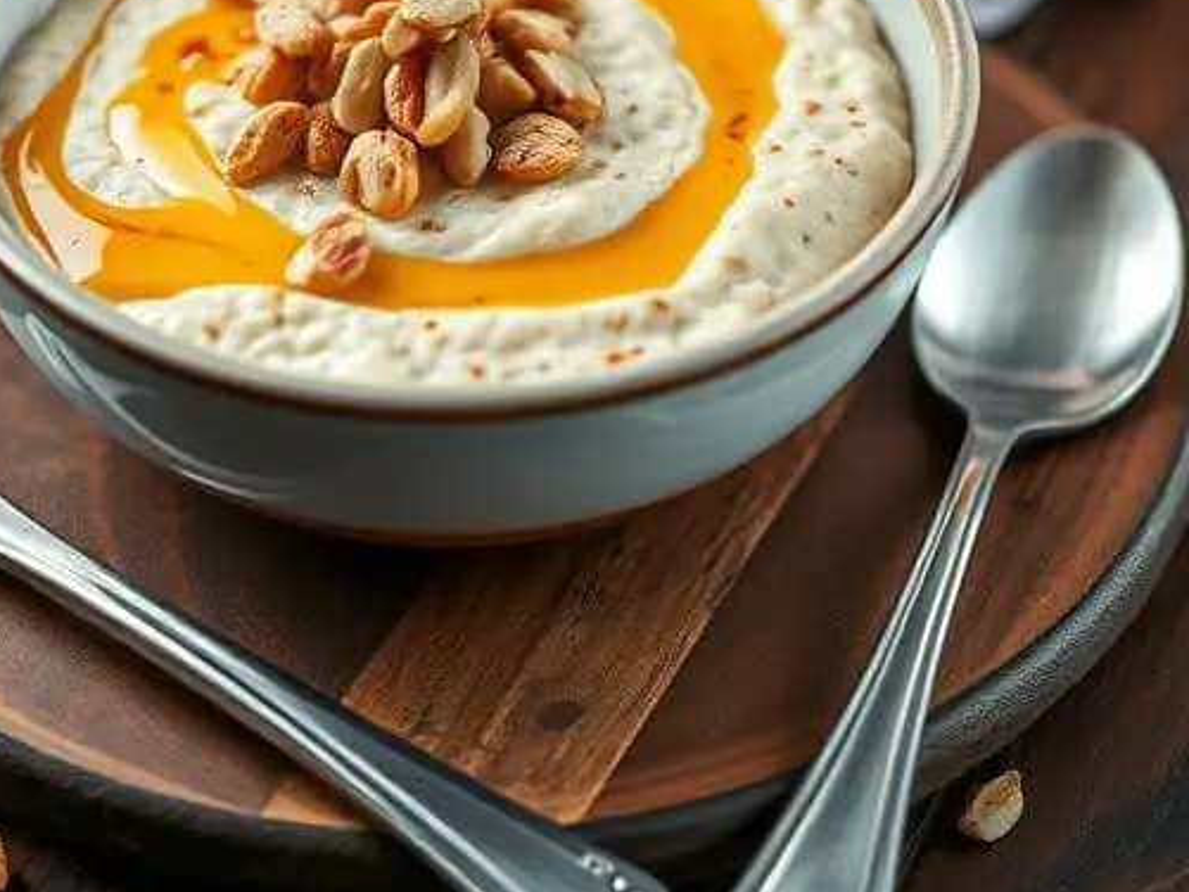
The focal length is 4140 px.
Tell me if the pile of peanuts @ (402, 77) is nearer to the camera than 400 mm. nope
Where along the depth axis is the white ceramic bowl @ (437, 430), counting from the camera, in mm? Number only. 569
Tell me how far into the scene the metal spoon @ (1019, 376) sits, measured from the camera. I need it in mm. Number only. 657
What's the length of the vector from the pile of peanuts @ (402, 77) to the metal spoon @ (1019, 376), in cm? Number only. 11.3
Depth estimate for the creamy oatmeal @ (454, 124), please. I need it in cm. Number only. 61.8
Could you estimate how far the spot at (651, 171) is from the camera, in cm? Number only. 62.8
